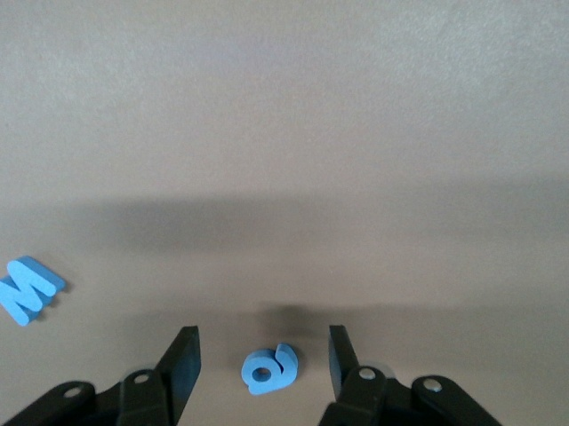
<question>camera to pixel 452,314 distance pls
Use cm. Leave out the unit.</question>
<answer>18.7</answer>
<question>Which one is closer to the lens, pixel 223,79 or pixel 246,300, in this image?</question>
<answer>pixel 223,79</answer>
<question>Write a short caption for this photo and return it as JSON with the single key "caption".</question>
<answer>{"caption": "Black gripper fingers on either side of a blue letter on a plain surface"}</answer>
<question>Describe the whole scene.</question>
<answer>Two blue letter-shaped pieces lie on a plain greyish-beige surface, one at the left edge and the other between two black gripper fingers at the bottom. Soft, dark shadows stretch across the surface, and most of it is empty.</answer>
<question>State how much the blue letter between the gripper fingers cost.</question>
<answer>The photo doesn't show what the blue letter cost, so I can't tell.</answer>
<question>Order the small rounded blue lowercase letter at 269,369 and pixel 474,165 by distance to the camera: which is closest?</question>
<answer>pixel 474,165</answer>
<question>the depth at pixel 53,207 (cm)? Leave out the unit.</question>
<answer>19.8</answer>
